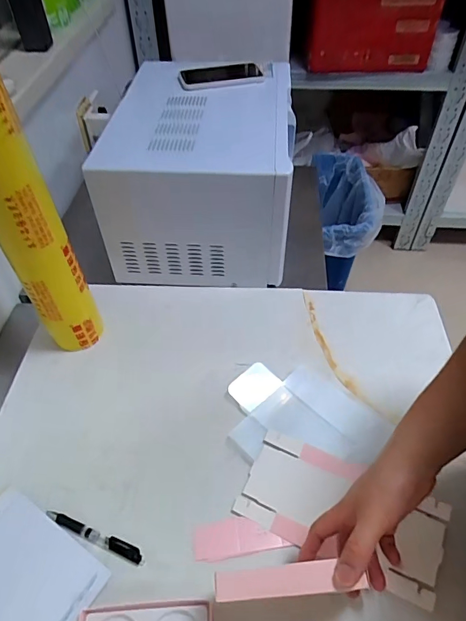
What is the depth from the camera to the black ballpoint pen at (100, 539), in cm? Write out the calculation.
Opposite edges: (46, 512), (142, 559)
Physical size parallel to the image plane ≈ 13.6 cm
Size in pixels = √((142 - 46)² + (559 - 512)²) = 107 px
Focal length ≈ 430 px
Distance from the camera = focal length × physical size / size in pixels = 430 × 13.6 / 107 = 54.7 cm
